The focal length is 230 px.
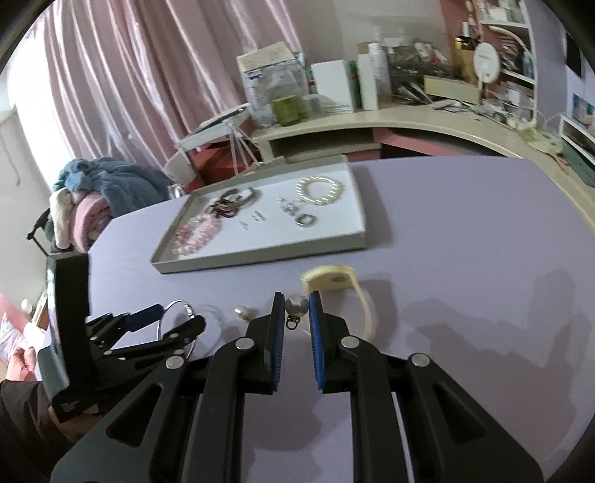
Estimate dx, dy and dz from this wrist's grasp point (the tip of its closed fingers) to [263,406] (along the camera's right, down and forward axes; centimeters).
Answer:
(-2.9, 9.9, 2.3)

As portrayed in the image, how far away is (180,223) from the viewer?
1.200 feet

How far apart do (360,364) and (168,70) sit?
1.213 metres

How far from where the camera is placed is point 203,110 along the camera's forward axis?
2.998ft

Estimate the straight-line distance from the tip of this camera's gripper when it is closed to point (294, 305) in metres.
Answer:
0.011

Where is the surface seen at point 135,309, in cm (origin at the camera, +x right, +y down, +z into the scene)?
(-23.9, 10.1, 26.7)

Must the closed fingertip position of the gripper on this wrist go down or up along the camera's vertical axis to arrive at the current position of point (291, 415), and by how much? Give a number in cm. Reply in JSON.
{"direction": "down", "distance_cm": 10.0}

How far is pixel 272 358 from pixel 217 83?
1077 mm

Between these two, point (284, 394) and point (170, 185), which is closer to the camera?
point (284, 394)

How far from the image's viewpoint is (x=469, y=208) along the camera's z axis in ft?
0.780

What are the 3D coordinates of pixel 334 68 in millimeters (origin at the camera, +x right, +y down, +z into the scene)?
(115, -533, 551)

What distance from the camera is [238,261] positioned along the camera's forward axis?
0.865 feet

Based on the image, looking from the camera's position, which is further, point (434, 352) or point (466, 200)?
point (466, 200)

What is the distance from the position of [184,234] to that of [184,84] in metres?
0.924

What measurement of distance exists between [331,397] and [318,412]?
16 mm

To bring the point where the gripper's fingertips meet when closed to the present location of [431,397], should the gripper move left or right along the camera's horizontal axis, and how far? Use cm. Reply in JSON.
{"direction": "right", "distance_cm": 3.7}

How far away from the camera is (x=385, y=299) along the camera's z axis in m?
0.194

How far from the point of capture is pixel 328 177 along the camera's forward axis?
13.75 inches

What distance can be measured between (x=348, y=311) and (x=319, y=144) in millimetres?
643

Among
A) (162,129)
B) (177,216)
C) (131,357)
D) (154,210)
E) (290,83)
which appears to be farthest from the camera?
(162,129)

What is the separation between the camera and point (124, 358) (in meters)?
0.117

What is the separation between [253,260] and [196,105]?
3.351ft

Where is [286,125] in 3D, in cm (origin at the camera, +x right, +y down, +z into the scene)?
(-3.4, -37.3, 66.8)

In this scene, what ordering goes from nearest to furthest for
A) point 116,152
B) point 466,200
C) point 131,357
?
point 131,357 < point 466,200 < point 116,152

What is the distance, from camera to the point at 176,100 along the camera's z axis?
2.669 feet

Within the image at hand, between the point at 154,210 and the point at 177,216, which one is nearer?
the point at 177,216

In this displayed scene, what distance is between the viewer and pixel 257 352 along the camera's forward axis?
0.074 metres
